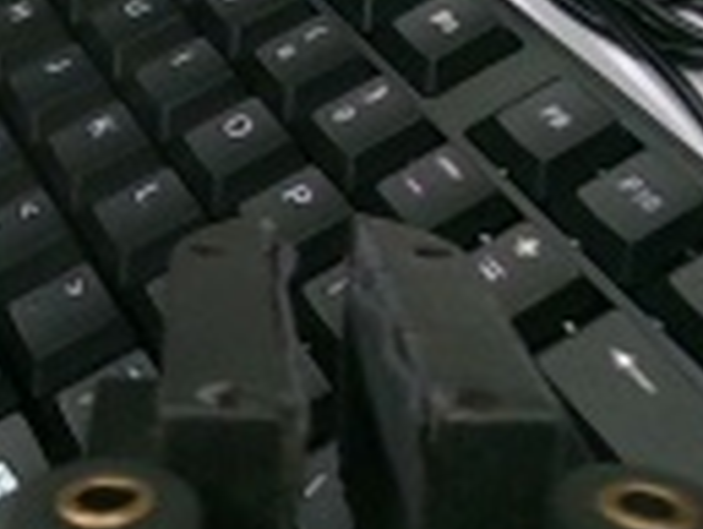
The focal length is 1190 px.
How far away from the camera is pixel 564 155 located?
0.597 feet

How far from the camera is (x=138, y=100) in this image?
0.204 metres

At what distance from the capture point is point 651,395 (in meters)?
0.157

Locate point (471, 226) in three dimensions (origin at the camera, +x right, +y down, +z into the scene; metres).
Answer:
(0.017, -0.006, 0.179)

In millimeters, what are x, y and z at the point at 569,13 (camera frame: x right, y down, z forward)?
(41, -48, 232)

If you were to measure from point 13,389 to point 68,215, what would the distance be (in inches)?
1.40

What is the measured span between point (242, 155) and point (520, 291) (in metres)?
0.050

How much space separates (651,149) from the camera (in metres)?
0.185

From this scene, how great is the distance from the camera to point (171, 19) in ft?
0.693

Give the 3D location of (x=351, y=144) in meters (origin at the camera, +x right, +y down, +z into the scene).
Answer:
(-0.001, -0.019, 0.187)

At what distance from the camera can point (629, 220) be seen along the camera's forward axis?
173mm

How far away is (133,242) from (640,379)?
76 millimetres

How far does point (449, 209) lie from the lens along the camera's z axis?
0.178m

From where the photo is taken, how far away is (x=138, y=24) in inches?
8.30

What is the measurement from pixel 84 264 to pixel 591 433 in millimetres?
79

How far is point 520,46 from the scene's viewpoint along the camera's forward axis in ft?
0.663
